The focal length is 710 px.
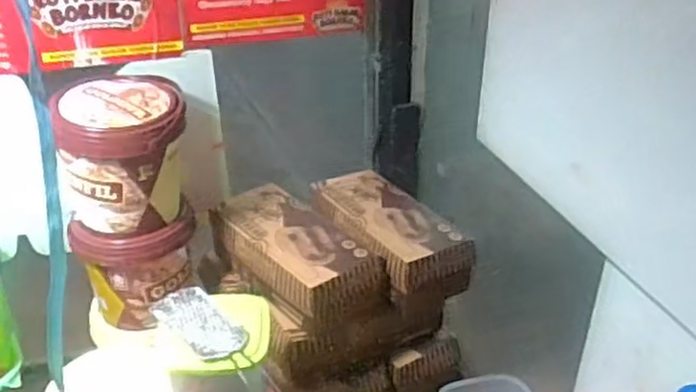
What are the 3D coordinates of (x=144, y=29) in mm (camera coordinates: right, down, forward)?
(-225, -185, 785)

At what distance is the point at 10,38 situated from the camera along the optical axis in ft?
2.448

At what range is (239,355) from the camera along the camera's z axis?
24.30 inches

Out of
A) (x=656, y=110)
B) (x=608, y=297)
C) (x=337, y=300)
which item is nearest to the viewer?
(x=656, y=110)

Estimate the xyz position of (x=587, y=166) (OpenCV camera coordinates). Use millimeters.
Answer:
(202, -25, 597)

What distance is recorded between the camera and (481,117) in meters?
0.735

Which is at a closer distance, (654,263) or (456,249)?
(654,263)

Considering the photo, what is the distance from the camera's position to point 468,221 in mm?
882

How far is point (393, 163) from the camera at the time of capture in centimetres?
95.5

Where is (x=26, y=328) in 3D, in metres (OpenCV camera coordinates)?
(-0.392, 0.161, 0.862)

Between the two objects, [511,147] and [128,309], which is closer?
[511,147]

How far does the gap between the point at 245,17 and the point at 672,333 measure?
56.9 cm

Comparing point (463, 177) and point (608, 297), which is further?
point (463, 177)

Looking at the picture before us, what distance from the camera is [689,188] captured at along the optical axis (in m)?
0.496

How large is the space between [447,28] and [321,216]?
0.891 ft

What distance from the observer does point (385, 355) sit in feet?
2.773

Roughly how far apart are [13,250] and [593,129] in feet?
2.206

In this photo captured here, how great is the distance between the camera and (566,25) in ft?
1.928

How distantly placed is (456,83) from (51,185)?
56.7 centimetres

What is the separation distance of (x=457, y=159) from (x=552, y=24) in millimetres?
296

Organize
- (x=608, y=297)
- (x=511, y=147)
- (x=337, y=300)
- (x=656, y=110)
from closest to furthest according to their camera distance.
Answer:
(x=656, y=110)
(x=608, y=297)
(x=511, y=147)
(x=337, y=300)

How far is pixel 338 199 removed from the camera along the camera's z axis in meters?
0.901

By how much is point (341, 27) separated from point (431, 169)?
0.702 feet
